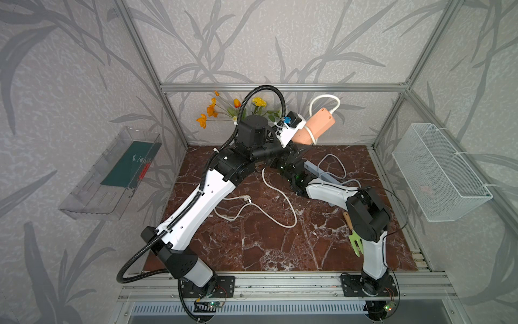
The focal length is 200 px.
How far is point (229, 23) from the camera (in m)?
0.780
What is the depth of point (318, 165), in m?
1.067
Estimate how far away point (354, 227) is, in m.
0.549
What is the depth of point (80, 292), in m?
0.588
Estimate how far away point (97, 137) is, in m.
0.647
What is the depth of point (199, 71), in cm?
91.9
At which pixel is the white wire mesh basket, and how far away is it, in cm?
(447, 191), 62.6 cm
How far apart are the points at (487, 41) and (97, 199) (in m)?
1.338
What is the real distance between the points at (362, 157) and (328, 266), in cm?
65.6
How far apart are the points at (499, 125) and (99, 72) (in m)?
1.268
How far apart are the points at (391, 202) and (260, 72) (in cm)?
90.9
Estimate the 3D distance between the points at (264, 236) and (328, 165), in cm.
54.2
